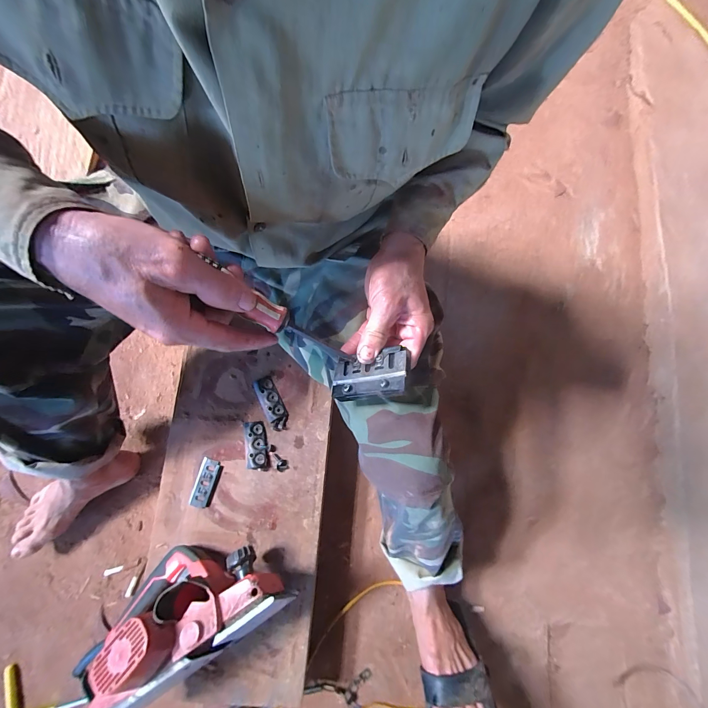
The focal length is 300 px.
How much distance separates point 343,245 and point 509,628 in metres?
0.76

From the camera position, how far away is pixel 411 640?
1.857ft

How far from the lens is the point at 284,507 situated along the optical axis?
0.53 meters

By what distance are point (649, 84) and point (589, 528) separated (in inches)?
39.42

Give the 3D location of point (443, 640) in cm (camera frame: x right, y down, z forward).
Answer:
(13.8, 44.1, 46.6)

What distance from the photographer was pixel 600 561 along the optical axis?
0.59 metres

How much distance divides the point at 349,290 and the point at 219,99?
224 millimetres

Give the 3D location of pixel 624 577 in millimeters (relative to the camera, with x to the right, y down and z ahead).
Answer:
(519, 429, 580)

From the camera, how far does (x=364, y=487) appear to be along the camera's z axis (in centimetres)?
61.9

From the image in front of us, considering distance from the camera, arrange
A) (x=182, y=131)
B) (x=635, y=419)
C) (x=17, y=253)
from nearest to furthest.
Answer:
(x=17, y=253) < (x=182, y=131) < (x=635, y=419)

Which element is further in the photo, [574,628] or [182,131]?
[574,628]

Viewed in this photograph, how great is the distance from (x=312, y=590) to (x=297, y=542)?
8.9cm

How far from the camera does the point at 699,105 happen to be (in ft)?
2.30

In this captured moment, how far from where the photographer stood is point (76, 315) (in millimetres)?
364

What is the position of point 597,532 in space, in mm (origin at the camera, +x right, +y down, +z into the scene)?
(483, 354, 600)

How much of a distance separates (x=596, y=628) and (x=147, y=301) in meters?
0.90

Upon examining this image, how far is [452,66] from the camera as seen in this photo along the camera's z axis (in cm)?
19.1

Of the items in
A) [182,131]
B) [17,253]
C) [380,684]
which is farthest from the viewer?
[380,684]

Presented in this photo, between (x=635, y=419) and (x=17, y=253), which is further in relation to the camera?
(x=635, y=419)

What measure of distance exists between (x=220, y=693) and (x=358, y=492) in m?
0.36

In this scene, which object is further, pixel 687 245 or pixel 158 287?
pixel 687 245

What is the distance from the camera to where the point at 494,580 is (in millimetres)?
593

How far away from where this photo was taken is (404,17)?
0.542 ft
